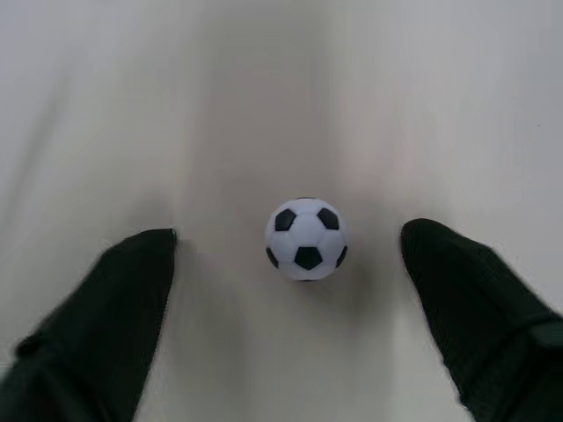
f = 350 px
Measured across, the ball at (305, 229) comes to 21 millimeters.
